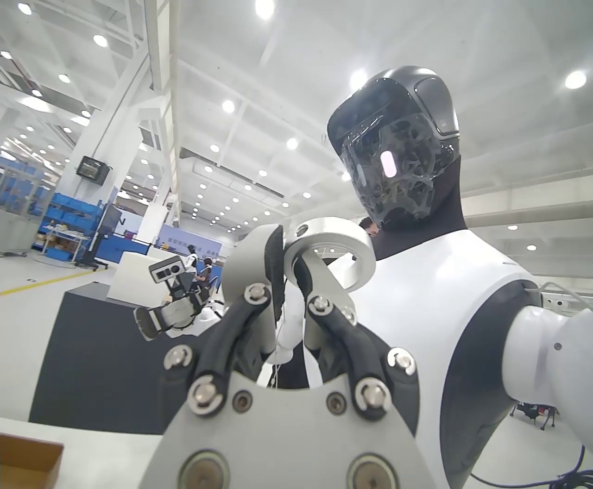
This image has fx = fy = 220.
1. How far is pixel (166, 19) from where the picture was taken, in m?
3.276 m
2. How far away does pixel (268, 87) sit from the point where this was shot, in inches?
161.7 in
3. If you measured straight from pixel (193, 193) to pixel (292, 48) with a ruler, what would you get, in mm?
5585 mm
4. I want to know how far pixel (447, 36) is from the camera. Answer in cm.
279.0 cm
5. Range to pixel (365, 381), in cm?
6.2 cm
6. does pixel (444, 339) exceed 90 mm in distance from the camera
yes
